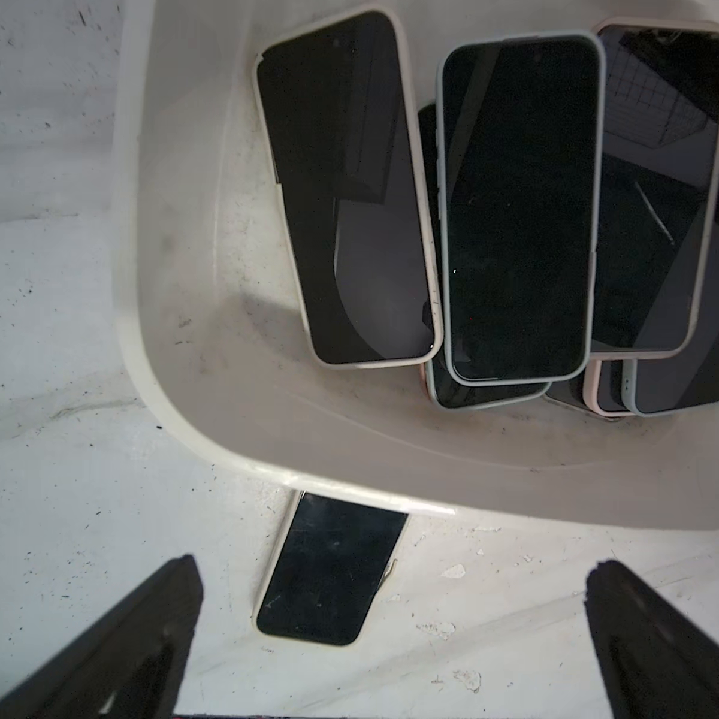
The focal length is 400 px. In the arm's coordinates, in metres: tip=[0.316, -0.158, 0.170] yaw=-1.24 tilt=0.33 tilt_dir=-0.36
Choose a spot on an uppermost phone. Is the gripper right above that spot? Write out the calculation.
Uppermost phone: pixel (517, 205)
Where the gripper would land: (345, 391)
Gap right in the picture ≈ 0.081 m
Gap up in the picture ≈ 0.093 m
Picture right, in the arm's axes = (cos(yaw), sin(yaw)) = (cos(-1.24), sin(-1.24)) = (0.325, -0.946)
Picture up, in the arm's axes = (-sin(yaw), cos(yaw)) = (0.946, 0.325)
Move = gap right · picture right + gap up · picture up = 0.081 · (0.325, -0.946) + 0.093 · (0.946, 0.325) = (0.114, -0.046) m
Target = tip + move = (0.316, -0.158) + (0.114, -0.046) = (0.430, -0.204) m
Distance to move = √(0.114² + (-0.046)²) = 0.123 m
Lined up (within 0.02 m)? 0.123 ≥ 0.02, so no
